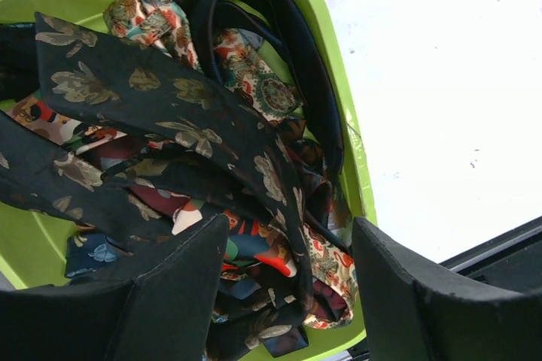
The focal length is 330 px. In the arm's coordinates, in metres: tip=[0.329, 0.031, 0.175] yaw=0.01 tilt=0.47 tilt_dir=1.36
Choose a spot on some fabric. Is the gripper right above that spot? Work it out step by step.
Fabric: at (233, 169)
Spot straight below the gripper: (284, 191)
Offset right in the picture: about -0.025 m
Offset up in the picture: about 0.018 m
Picture right, in the arm's axes = (cos(yaw), sin(yaw)) = (cos(0.01), sin(0.01)) = (1.000, 0.010)
Picture up, in the arm's axes = (-sin(yaw), cos(yaw)) = (-0.010, 1.000)
Move = offset right * picture right + offset up * picture up = -0.025 * (1.000, 0.010) + 0.018 * (-0.010, 1.000) = (-0.025, 0.018) m
New position = tip + move = (0.329, 0.031) + (-0.025, 0.018) = (0.304, 0.049) m
Distance to move = sqrt((-0.025)^2 + 0.018^2) = 0.031 m
Lined up (within 0.02 m)? 0.031 >= 0.02, so no
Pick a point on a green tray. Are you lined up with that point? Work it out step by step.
Green tray: at (25, 236)
Spot straight below the gripper: (284, 191)
Offset right in the picture: about -0.205 m
Offset up in the picture: about -0.068 m
Picture right, in the arm's axes = (cos(yaw), sin(yaw)) = (cos(0.01), sin(0.01)) = (1.000, 0.010)
Picture up, in the arm's axes = (-sin(yaw), cos(yaw)) = (-0.010, 1.000)
Move = offset right * picture right + offset up * picture up = -0.205 * (1.000, 0.010) + (-0.068) * (-0.010, 1.000) = (-0.204, -0.070) m
New position = tip + move = (0.329, 0.031) + (-0.204, -0.070) = (0.125, -0.039) m
Distance to move = sqrt((-0.204)^2 + (-0.070)^2) = 0.216 m
Lined up (within 0.02 m)? 0.216 >= 0.02, so no
